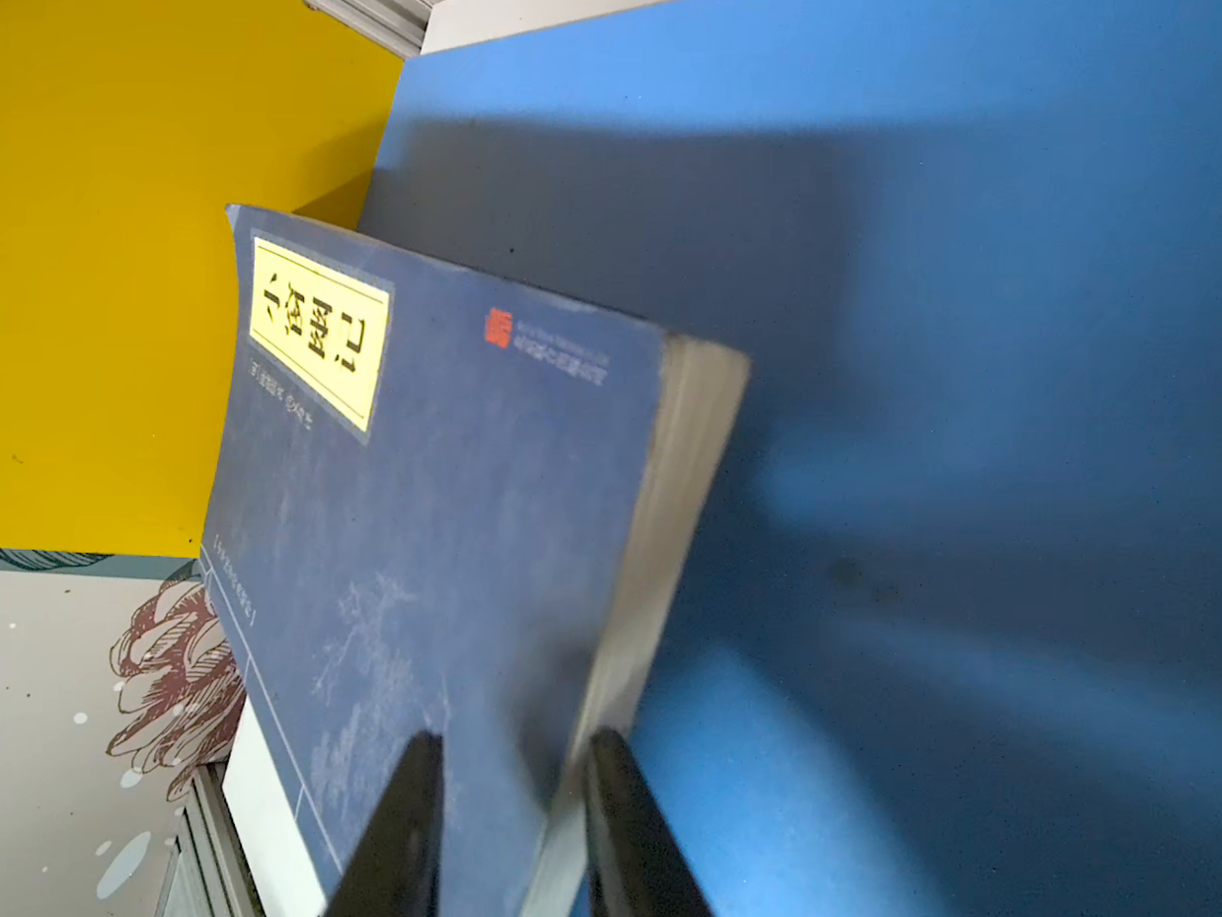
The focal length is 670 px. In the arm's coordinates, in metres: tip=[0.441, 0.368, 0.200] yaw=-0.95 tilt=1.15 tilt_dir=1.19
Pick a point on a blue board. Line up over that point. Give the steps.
Blue board: pixel (1007, 211)
Where the gripper would land: (534, 759)
Offset right in the picture ~ 0.068 m
Offset up in the picture ~ 0.064 m
Picture right, in the arm's axes = (cos(yaw), sin(yaw)) = (cos(-0.95), sin(-0.95)) = (0.582, -0.813)
Picture up, in the arm's axes = (-sin(yaw), cos(yaw)) = (0.813, 0.582)
Move = offset right * picture right + offset up * picture up = 0.068 * (0.582, -0.813) + 0.064 * (0.813, 0.582) = (0.092, -0.018) m
New position = tip + move = (0.441, 0.368) + (0.092, -0.018) = (0.533, 0.350) m
Length of the move = sqrt(0.092**2 + (-0.018)**2) = 0.094 m
Already lined up (within 0.02 m)? 0.094 >= 0.02, so no
